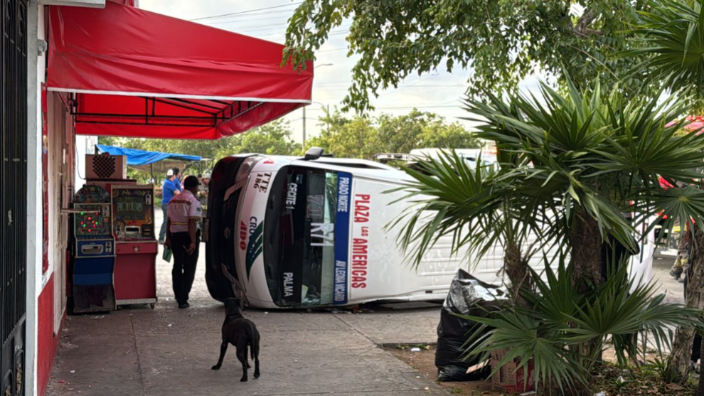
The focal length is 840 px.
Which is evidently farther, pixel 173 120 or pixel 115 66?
pixel 173 120

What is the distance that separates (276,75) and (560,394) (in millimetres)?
3569

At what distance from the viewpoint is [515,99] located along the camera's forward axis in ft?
20.4

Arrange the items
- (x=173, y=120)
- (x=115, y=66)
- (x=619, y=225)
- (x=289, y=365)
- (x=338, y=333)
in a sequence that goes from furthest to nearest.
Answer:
(x=173, y=120) → (x=338, y=333) → (x=289, y=365) → (x=115, y=66) → (x=619, y=225)

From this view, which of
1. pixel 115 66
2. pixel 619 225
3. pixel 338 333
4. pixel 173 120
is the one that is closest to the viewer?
pixel 619 225

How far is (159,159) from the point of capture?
27.6 m

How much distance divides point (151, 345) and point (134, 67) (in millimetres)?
3229

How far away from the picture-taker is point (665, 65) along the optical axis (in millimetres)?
6709

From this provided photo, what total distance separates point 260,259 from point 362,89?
2.64 meters

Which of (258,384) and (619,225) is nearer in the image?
(619,225)

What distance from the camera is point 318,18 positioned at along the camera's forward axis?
10131 millimetres

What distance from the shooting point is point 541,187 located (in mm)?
5714

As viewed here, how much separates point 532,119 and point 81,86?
3460 mm

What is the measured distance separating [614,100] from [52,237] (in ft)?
15.3

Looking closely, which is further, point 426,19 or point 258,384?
point 426,19

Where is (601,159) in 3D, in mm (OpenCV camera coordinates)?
(1714, -264, 5804)

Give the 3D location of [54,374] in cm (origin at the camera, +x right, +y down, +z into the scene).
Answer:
(-261, 155, 732)

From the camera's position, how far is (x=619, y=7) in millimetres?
9362

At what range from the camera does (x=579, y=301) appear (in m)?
6.20

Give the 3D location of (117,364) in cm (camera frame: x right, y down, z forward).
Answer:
(-219, 155, 779)

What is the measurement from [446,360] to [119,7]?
13.6 ft

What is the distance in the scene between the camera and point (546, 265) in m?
6.18

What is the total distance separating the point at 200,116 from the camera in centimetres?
1365
